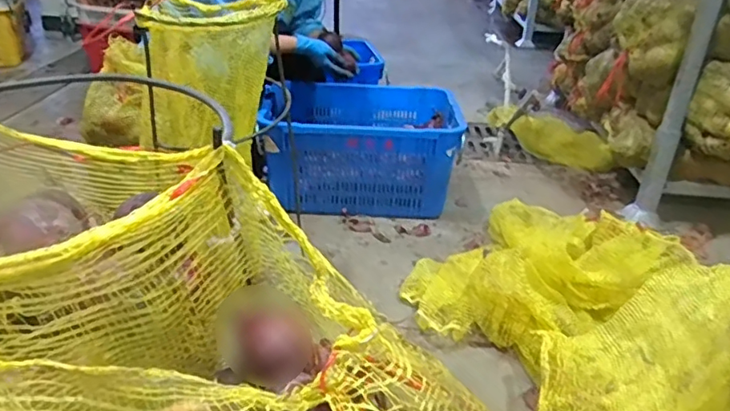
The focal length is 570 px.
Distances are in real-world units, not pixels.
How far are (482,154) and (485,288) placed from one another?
3.842 ft

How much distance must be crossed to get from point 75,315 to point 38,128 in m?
2.501

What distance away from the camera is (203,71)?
116.0cm

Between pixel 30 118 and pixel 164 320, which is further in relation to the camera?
pixel 30 118

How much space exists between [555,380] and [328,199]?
899mm

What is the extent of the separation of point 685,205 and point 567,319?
1.070m

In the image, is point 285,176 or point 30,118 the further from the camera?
point 30,118

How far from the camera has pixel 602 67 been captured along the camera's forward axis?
2.089 m

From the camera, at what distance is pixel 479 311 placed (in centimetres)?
133.3

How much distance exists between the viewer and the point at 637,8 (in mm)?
1841

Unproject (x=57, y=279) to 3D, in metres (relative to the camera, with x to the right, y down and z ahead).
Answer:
(-0.213, 0.051, 0.391)

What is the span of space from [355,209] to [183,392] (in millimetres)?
1441

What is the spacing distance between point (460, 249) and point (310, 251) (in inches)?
49.69

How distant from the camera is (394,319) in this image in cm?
144.4

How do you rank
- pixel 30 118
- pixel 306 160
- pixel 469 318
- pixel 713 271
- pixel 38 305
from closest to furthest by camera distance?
pixel 38 305, pixel 713 271, pixel 469 318, pixel 306 160, pixel 30 118

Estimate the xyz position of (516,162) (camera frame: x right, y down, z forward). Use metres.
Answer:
(0.622, -0.176, 2.381)

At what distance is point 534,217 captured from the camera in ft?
5.713

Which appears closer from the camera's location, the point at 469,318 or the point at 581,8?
the point at 469,318

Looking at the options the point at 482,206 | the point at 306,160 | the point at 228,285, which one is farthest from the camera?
the point at 482,206

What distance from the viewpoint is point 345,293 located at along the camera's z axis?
0.474m

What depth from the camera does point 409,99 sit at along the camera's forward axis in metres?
2.076

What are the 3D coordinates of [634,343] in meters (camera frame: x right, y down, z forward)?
(0.541, 0.278, 1.174)

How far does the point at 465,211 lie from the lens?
195.2 cm
